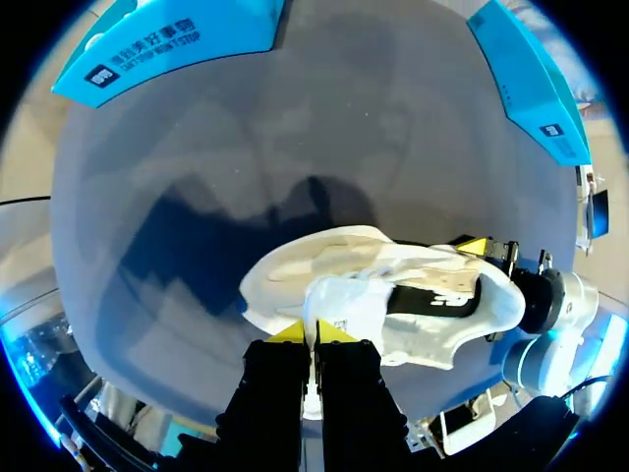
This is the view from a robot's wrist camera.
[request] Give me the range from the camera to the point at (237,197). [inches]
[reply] 8.0 in.
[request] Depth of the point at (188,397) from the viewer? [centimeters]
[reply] 24.4 cm.
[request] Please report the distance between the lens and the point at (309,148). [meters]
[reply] 0.200 m.
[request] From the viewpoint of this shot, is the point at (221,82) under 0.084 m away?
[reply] No.
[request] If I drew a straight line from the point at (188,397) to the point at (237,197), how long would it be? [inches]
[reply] 14.4 in.
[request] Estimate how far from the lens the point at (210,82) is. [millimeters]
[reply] 178 mm.
